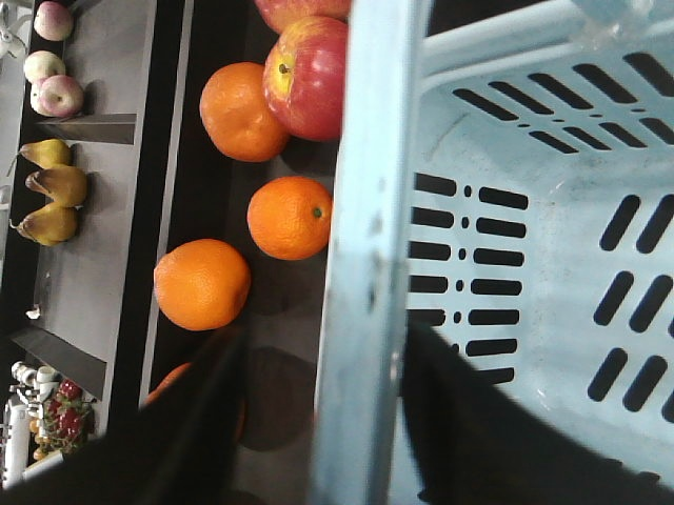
Q: would 22 cm of forward travel leave the gripper short of the orange at pixel <242, 126>
(yes/no)
A: Yes
Q: Is the basket beyond where the jaws end up after a 25 cm advance along their pointing direction? (yes/no)
A: No
Q: Left of the end effector or right of it, where's the orange at pixel <242, 126>? Reply in plain English.
A: Left.
Q: How far do the fingertips need to slide left or right to match up with the basket (centimetres)? Reply in plain English.
A: 10.1 cm right, roughly.
